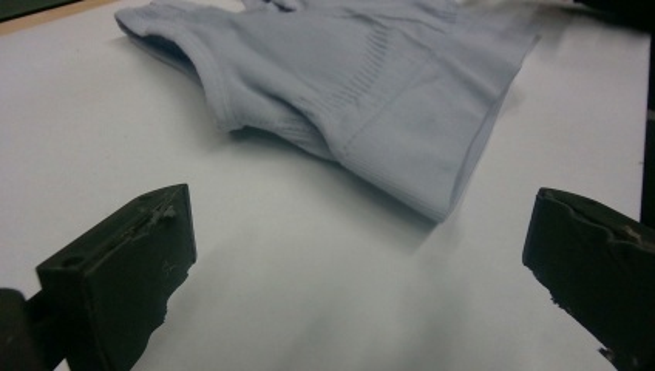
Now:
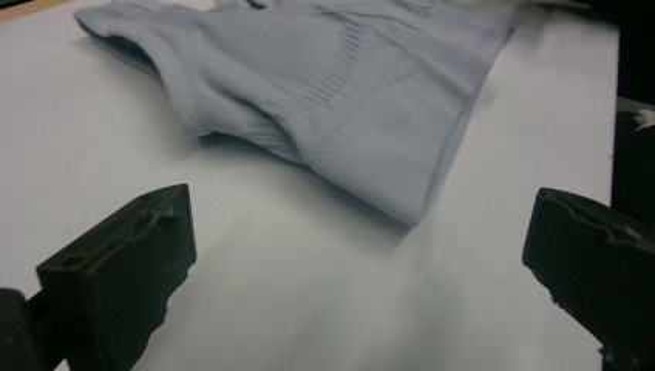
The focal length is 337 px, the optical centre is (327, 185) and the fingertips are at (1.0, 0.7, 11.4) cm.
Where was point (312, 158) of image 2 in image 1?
[342, 153]
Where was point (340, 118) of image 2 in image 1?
[369, 116]
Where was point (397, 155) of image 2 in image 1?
[424, 153]
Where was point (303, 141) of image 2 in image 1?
[333, 136]
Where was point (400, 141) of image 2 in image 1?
[427, 140]
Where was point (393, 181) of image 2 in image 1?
[420, 177]
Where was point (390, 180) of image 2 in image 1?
[418, 177]
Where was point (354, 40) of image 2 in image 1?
[382, 43]
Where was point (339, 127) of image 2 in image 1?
[367, 124]
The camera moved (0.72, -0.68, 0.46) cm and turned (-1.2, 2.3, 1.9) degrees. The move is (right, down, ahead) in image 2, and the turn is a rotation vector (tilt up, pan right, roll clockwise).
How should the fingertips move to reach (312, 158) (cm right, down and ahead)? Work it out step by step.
Same point in image 1: (342, 153)
Lens distortion: small
Corrected for the turn = (342, 153) rotated by (1.2, -2.3, -1.9) degrees = (327, 146)
Shift in x = 327 − 312 = 15 px
Pixels from centre = 327 − 327 = 0 px
Depth = (focal length × move right − pixels from centre × move ahead) ÷ shift = (337 × 0.72 − 0 × 0.46) ÷ 15 = (242.64 − 0) ÷ 15 = 242.64 ÷ 15 = 16.2 cm
Right of the camera = (x − centre x) × depth ÷ focal length = (312 − 327) × 16.2 ÷ 337 = -0.7 cm
Down from the camera = (y − centre y) × depth ÷ focal length = (158 − 185) × 16.2 ÷ 337 = -1.3 cm
From the fingertips = (right, down, depth) − fingertips = (-0.7, -1.3, 16.2) − (1.0, 0.7, 11.4) = (-1.7, -2.0, 4.8) cm
Between the fingers? no
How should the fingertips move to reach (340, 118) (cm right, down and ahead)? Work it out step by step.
Same point in image 1: (369, 116)
Lens distortion: small
Corrected for the turn = (369, 116) rotated by (1.2, -2.3, -1.9) degrees = (353, 108)
Shift in x = 353 − 340 = 13 px
Pixels from centre = 353 − 327 = 26 px
Depth = (focal length × move right − pixels from centre × move ahead) ÷ shift = (337 × 0.72 − 26 × 0.46) ÷ 13 = (242.64 − 11.96) ÷ 13 = 230.68 ÷ 13 = 17.7 cm
Right of the camera = (x − centre x) × depth ÷ focal length = (340 − 327) × 17.7 ÷ 337 = 0.7 cm
Down from the camera = (y − centre y) × depth ÷ focal length = (118 − 185) × 17.7 ÷ 337 = -3.5 cm
From the fingertips = (right, down, depth) − fingertips = (0.7, -3.5, 17.7) − (1.0, 0.7, 11.4) = (-0.3, -4.2, 6.3) cm
Between the fingers? no
